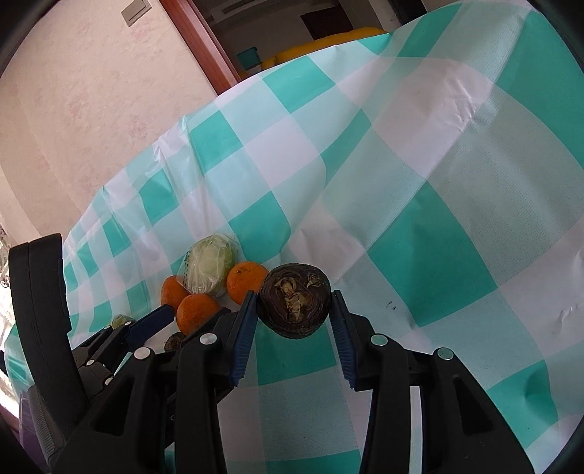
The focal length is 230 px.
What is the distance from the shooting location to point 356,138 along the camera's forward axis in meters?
0.132

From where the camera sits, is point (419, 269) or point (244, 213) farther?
point (244, 213)

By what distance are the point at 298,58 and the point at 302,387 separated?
29.6 cm

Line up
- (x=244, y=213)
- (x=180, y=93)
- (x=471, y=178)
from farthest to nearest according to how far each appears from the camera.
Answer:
(x=180, y=93), (x=244, y=213), (x=471, y=178)

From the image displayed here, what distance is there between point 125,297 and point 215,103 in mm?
309

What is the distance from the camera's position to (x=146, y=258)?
0.268 m

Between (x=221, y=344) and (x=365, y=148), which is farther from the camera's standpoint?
(x=365, y=148)

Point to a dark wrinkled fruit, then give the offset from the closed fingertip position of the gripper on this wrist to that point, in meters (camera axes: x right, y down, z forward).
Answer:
(294, 305), offset (-0.001, -0.006, -0.023)

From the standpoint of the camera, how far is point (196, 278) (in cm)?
19.5

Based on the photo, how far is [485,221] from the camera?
0.063m

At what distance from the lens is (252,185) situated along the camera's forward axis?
0.213 meters

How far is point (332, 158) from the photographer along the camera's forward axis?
16.8cm

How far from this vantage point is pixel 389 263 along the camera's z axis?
0.117 metres

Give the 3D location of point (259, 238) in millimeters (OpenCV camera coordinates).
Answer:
(-33, -4, 215)

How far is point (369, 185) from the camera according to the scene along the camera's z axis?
114 mm

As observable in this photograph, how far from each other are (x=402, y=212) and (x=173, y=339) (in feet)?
0.661

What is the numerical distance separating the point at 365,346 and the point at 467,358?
0.068 metres

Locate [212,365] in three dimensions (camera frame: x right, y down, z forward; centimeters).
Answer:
(-2.8, 4.3, 6.6)
